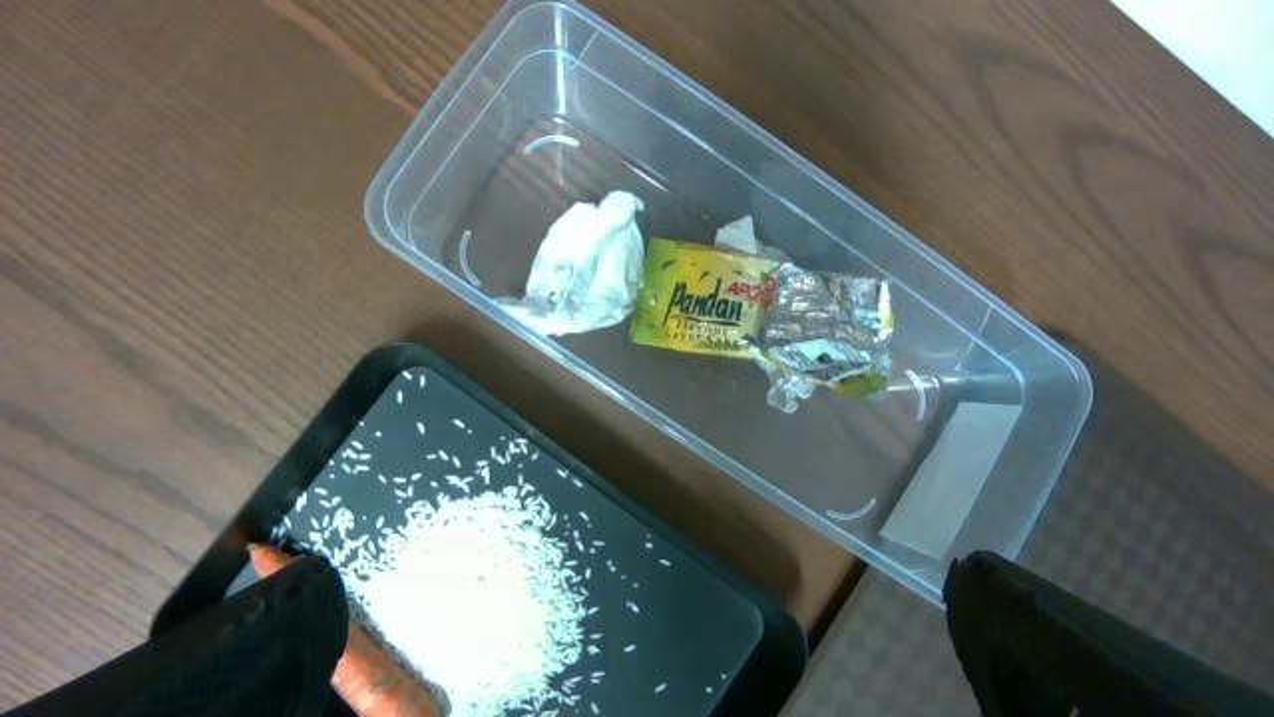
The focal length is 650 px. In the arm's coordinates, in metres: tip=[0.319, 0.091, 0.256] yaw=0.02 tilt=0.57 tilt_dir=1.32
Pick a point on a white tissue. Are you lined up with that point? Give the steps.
White tissue: at (586, 269)
Going straight down, the gripper lands at: (558, 463)
Offset right in the image: about 0.011 m
Offset up in the image: about 0.099 m
Image right, in the arm's axes = (cos(yaw), sin(yaw)) = (cos(0.02), sin(0.02)) = (1.000, 0.020)
Image up, in the arm's axes = (-sin(yaw), cos(yaw)) = (-0.020, 1.000)
Move = offset right * image right + offset up * image up = 0.011 * (1.000, 0.020) + 0.099 * (-0.020, 1.000) = (0.009, 0.099) m
New position = tip + move = (0.319, 0.091) + (0.009, 0.099) = (0.328, 0.190) m
Distance to move = sqrt(0.009^2 + 0.099^2) = 0.099 m
Lined up (within 0.02 m)? 0.099 >= 0.02, so no
